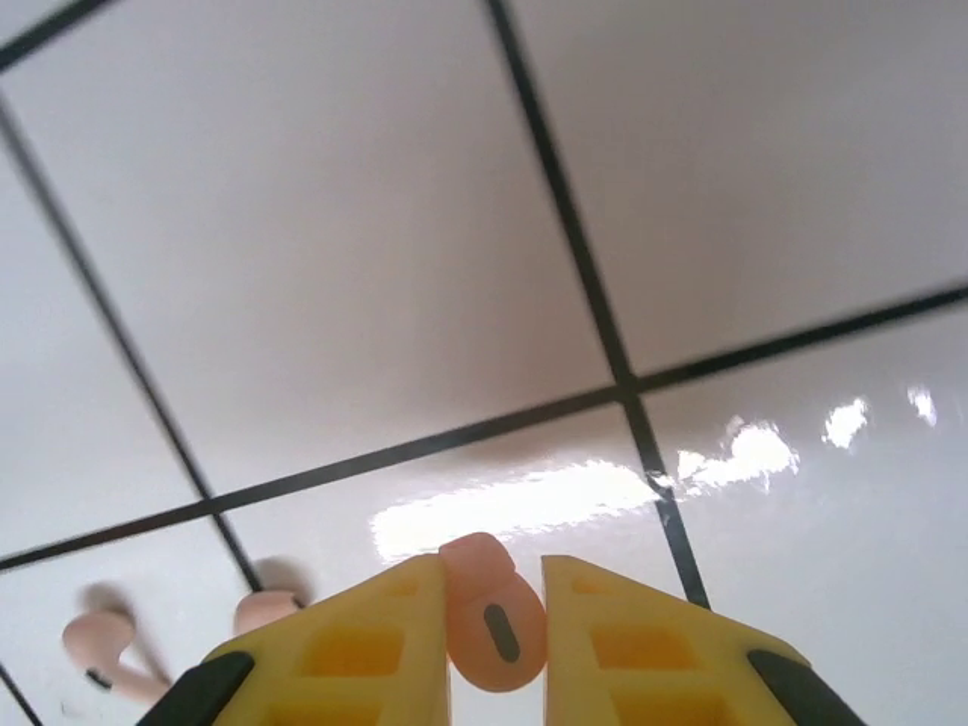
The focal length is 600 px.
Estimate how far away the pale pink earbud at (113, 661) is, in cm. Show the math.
Actual size ≈ 2.6 cm
Opposite edges: (86, 614), (135, 699)
Size in the image = √((135 − 86)² + (699 − 614)²) = 98 px
Distance = focal length × actual size ÷ size in the image = 600 × 2.6 ÷ 98 = 15.9 cm
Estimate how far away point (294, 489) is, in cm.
13.4
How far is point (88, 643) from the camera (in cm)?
15.1
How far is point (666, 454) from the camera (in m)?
0.114
